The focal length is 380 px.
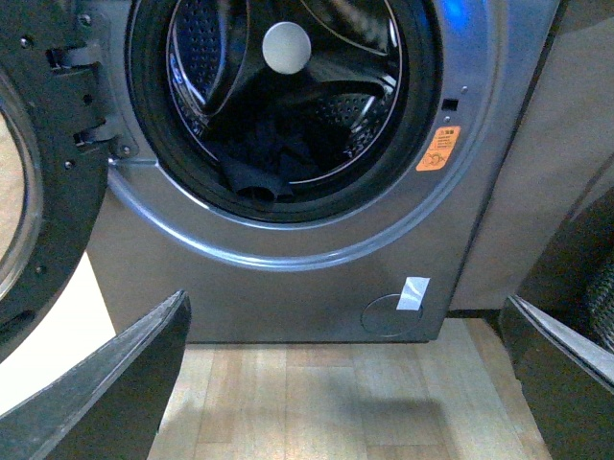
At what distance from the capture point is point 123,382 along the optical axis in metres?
0.071

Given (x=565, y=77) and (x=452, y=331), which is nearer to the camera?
(x=565, y=77)

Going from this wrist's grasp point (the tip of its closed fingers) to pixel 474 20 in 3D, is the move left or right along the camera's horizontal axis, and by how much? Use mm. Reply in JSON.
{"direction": "right", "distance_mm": 169}

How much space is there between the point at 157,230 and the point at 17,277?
204 millimetres

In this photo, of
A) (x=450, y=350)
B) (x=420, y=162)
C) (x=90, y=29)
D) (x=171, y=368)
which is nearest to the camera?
(x=171, y=368)

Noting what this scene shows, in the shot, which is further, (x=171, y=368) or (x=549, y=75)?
(x=549, y=75)

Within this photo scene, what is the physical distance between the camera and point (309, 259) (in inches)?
23.74

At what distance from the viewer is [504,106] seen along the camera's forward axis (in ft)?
1.535

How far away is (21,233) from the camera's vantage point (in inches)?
15.08

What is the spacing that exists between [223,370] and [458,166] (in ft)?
1.790

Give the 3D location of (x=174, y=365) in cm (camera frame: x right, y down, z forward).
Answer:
(-3.2, 3.1, 9.2)

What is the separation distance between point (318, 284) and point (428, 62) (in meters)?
0.368

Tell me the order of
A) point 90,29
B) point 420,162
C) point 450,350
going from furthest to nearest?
1. point 450,350
2. point 420,162
3. point 90,29

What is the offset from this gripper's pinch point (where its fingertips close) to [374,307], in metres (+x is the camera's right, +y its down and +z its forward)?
(0.111, 0.108, 0.580)

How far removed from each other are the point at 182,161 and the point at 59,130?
176 millimetres

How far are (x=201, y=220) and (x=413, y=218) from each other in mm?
312

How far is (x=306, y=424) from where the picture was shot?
0.650m

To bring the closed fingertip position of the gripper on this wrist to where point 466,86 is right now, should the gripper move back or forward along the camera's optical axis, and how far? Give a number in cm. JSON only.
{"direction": "forward", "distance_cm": 34.4}

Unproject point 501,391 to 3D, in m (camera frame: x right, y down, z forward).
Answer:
(0.366, 0.293, 0.714)

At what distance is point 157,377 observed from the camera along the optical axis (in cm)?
8.4

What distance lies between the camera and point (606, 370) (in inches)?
2.82

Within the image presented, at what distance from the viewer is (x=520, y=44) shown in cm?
42.0

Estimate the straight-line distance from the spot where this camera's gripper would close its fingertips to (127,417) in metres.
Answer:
0.056

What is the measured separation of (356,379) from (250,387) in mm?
197

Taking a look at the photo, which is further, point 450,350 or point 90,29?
point 450,350

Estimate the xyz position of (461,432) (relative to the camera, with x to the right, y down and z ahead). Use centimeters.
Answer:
(26.6, 33.7, 64.9)

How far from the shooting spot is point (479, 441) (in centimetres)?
64.0
